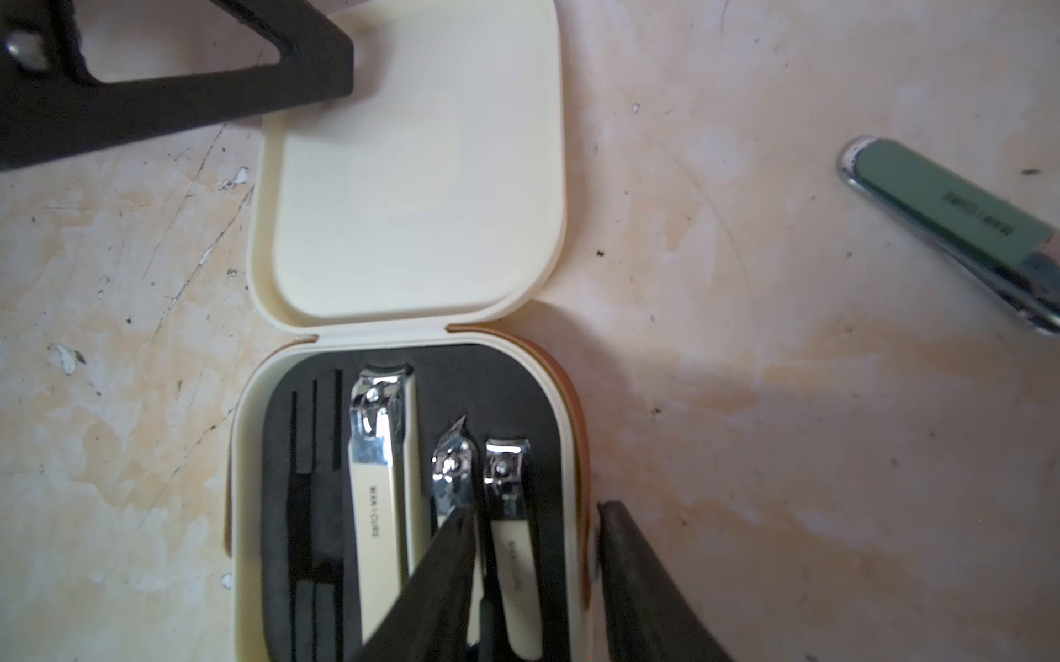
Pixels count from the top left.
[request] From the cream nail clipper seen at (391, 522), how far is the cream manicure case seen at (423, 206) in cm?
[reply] 8.9 centimetres
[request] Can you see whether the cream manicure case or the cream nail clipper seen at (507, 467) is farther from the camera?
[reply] the cream manicure case
